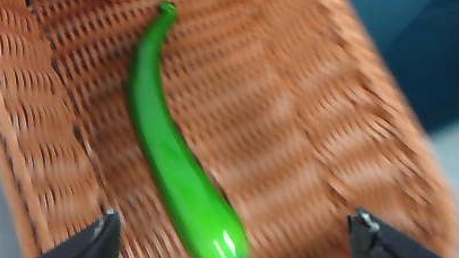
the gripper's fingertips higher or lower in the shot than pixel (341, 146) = lower
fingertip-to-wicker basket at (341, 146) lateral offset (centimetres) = 6.0 right
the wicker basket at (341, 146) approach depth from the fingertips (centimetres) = 15.6
